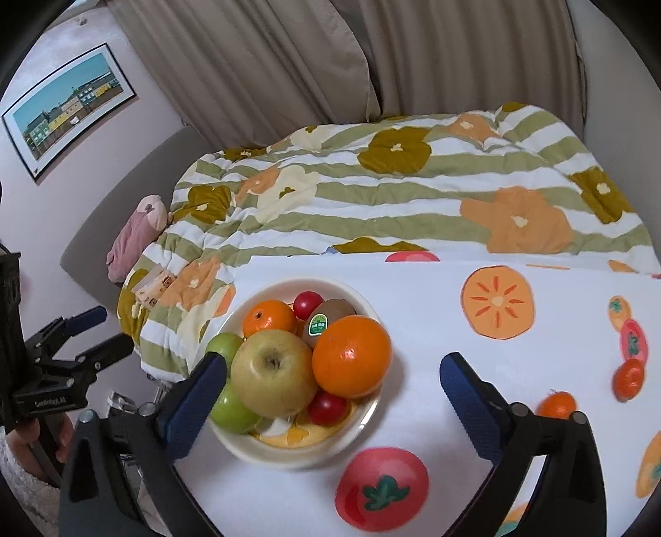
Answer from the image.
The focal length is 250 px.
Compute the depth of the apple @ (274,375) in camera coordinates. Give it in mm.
166 mm
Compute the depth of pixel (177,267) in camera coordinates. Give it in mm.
788 mm
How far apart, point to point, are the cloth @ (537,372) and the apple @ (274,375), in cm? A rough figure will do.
22 cm
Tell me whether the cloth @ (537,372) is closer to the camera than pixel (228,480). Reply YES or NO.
YES
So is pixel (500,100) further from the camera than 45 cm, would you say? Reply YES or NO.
YES
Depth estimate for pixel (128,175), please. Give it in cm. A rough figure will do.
86 cm
